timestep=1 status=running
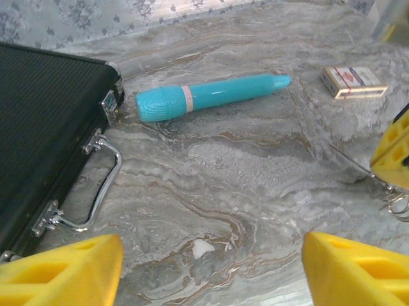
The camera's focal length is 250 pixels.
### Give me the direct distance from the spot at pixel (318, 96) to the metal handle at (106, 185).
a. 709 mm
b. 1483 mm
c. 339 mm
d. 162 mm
c

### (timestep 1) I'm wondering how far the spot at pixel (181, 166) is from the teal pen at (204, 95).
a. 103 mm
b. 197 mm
a

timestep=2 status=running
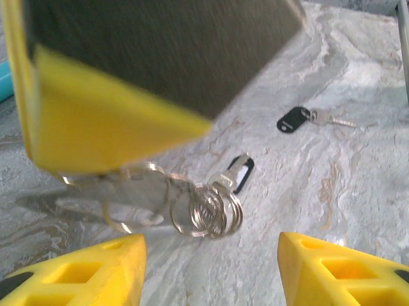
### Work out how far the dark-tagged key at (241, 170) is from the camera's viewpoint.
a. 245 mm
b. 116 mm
a

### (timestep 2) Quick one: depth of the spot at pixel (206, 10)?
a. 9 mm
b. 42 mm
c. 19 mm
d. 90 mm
b

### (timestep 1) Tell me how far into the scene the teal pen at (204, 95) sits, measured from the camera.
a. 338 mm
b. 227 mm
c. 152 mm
a

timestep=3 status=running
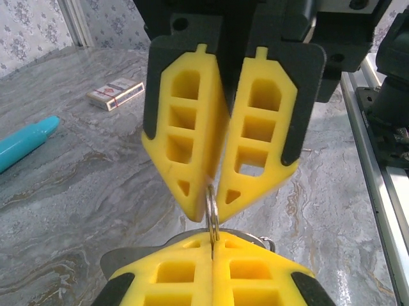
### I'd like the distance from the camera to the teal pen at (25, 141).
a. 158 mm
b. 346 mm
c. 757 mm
b

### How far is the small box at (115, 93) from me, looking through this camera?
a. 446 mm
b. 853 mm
a

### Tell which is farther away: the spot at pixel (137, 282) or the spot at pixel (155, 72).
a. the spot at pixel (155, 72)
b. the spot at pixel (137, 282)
a

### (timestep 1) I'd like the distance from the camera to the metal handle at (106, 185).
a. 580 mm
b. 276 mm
b

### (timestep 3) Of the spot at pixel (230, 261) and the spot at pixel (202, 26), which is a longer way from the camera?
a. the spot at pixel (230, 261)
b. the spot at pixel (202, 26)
b

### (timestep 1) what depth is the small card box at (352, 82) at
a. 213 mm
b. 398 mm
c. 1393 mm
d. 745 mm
b

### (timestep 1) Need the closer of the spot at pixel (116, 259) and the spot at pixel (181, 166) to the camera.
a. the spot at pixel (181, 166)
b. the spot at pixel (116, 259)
b

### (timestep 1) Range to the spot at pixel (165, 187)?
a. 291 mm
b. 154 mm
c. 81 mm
a

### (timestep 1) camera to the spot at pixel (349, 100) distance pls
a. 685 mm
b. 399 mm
b

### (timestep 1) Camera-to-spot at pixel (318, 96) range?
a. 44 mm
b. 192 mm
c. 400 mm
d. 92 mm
c

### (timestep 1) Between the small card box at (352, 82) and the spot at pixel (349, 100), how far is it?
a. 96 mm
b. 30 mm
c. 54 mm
b

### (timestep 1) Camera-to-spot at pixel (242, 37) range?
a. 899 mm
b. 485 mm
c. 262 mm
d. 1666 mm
b

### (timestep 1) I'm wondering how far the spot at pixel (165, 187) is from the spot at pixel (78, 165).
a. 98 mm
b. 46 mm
a

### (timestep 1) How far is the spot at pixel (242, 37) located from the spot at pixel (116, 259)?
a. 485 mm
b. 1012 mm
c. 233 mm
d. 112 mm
a

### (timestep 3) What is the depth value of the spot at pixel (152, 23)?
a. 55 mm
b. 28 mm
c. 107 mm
c

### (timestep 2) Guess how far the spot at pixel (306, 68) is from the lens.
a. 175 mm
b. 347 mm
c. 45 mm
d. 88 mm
b

